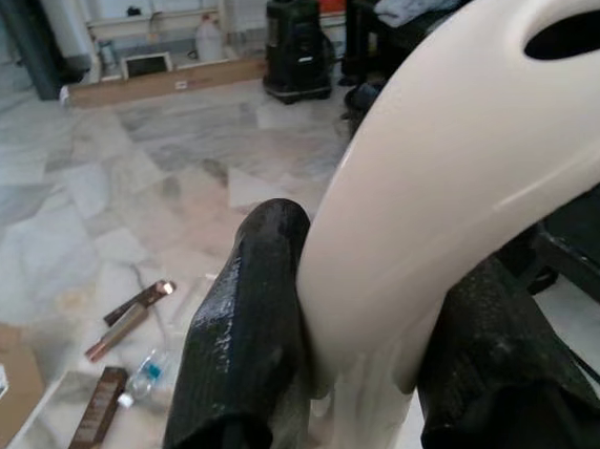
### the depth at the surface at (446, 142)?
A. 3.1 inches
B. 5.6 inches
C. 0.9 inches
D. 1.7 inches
A

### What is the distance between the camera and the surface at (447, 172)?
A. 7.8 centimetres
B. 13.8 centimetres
A

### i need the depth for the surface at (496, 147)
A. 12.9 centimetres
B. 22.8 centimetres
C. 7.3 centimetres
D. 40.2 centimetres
C

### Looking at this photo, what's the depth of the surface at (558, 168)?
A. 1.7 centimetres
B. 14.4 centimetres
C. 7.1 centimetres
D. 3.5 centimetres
C

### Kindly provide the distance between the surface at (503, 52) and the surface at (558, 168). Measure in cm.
2.2 centimetres

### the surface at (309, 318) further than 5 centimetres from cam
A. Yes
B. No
A

